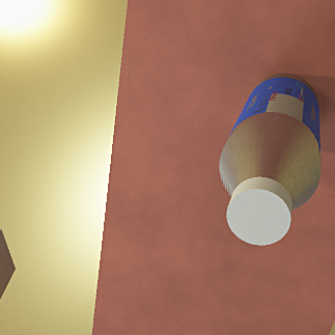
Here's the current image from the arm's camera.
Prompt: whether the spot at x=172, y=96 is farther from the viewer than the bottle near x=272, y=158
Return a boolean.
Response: true

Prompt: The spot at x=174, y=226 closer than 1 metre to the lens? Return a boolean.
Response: true

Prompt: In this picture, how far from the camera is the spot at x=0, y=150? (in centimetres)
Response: 46.7

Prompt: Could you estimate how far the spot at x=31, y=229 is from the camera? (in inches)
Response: 19.6

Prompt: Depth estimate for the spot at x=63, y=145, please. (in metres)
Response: 0.444

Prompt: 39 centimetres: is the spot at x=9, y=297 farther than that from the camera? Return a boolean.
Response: true

